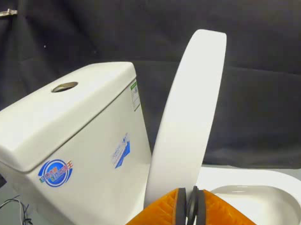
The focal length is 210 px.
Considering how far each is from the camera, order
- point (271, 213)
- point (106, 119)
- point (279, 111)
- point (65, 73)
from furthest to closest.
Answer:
point (65, 73) → point (279, 111) → point (271, 213) → point (106, 119)

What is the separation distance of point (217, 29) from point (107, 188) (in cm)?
68.0

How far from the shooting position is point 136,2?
0.68m

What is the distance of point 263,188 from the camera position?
41.7 centimetres

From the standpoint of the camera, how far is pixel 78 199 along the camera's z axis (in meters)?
0.25

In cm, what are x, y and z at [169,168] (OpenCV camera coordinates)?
(1.2, 4.5, 14.0)

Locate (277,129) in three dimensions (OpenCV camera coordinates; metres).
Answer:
(0.599, 0.099, 0.861)

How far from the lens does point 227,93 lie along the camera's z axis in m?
0.80

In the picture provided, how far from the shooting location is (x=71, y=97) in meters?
0.27

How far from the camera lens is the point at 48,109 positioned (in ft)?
0.78

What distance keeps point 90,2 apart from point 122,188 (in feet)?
2.53

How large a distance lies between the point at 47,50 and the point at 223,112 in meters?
0.89

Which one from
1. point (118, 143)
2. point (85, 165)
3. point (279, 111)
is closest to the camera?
point (85, 165)

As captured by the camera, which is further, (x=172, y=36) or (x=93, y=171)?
(x=172, y=36)

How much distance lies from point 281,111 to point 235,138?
263 mm

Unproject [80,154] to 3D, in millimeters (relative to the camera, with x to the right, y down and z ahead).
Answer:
(-94, 63, 261)

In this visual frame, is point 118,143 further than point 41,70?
No

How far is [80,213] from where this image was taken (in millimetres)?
250

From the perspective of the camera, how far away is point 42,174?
19.7cm

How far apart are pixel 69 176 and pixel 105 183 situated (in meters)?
0.09

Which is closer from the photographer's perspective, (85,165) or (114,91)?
(85,165)

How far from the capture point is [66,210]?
22.6 cm

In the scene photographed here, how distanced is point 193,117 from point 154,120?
2.677ft
